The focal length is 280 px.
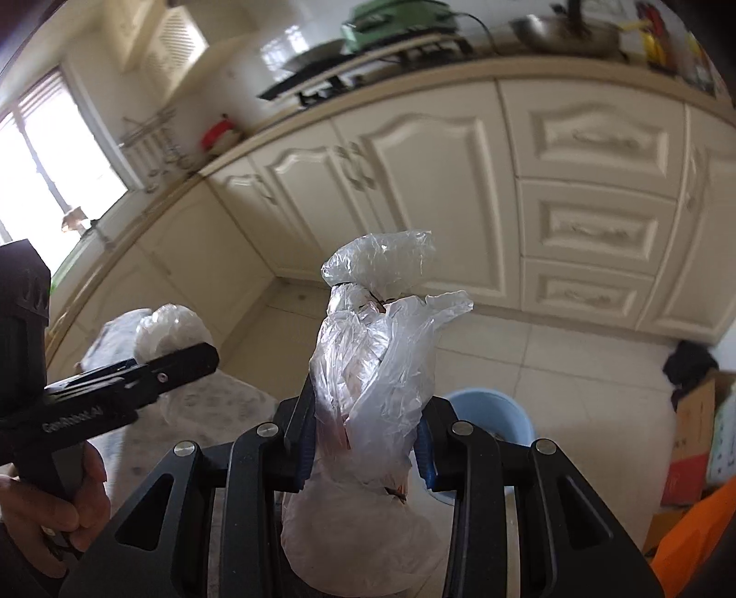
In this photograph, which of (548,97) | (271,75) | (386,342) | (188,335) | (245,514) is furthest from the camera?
(271,75)

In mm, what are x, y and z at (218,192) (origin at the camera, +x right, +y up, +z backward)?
(-651, 497, -1110)

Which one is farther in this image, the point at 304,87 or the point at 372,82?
the point at 304,87

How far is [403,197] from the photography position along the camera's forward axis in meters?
0.711

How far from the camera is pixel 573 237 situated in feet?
1.703

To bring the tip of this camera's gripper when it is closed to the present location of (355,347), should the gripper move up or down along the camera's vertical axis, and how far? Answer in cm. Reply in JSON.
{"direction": "up", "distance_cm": 2.0}

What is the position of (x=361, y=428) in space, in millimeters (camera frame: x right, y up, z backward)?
(0, -42, -87)

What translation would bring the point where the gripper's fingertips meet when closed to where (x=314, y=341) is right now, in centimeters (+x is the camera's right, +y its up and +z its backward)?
(-19.6, -12.8, -103.6)

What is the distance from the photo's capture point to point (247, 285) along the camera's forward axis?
4.496ft

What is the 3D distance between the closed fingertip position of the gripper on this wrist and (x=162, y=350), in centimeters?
12.3

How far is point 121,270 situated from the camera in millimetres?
841

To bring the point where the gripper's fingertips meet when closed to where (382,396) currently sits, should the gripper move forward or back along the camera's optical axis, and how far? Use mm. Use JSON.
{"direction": "back", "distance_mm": 40}

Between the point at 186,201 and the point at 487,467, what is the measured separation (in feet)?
4.421

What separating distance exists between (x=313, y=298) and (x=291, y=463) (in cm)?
130.3

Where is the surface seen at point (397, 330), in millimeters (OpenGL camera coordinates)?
(12, -10, -97)

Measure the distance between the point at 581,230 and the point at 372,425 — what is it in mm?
679

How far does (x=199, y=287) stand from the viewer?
3.781 feet

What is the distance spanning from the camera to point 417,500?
24.33 inches

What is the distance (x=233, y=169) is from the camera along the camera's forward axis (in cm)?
92.6

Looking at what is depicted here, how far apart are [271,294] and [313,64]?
45.24 inches

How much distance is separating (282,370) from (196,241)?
0.692 metres

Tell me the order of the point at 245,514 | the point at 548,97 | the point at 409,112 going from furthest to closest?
the point at 409,112 > the point at 548,97 > the point at 245,514

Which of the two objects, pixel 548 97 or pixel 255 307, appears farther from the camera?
pixel 255 307

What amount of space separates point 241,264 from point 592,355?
1521mm

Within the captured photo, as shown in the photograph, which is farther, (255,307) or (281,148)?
(255,307)

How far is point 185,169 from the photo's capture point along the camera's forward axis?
55.56 inches

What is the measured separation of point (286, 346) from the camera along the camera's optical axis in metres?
1.206
